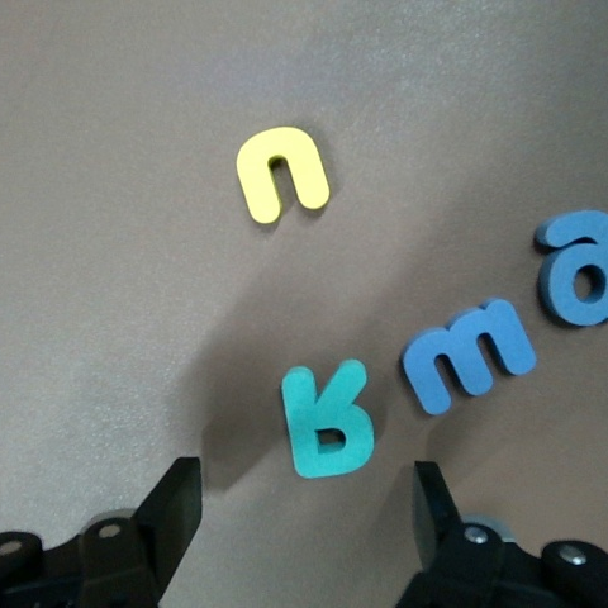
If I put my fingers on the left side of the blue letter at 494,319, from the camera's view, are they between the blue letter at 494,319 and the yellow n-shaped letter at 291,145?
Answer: yes
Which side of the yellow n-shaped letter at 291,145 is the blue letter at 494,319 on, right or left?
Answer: right
